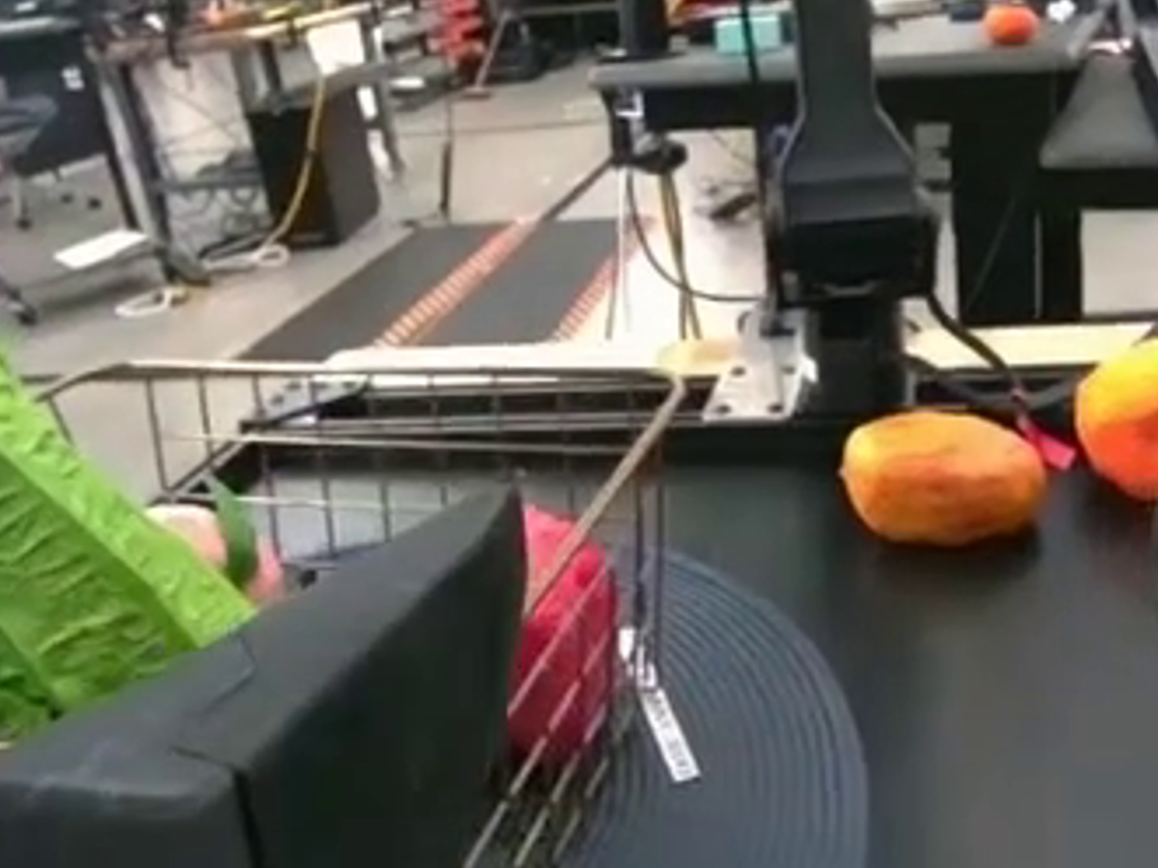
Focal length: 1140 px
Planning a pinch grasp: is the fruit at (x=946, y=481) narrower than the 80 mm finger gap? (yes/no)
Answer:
yes
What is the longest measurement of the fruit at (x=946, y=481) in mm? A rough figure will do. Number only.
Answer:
90
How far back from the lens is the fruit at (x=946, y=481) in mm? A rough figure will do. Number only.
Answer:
506
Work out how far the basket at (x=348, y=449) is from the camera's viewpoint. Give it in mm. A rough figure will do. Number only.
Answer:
661
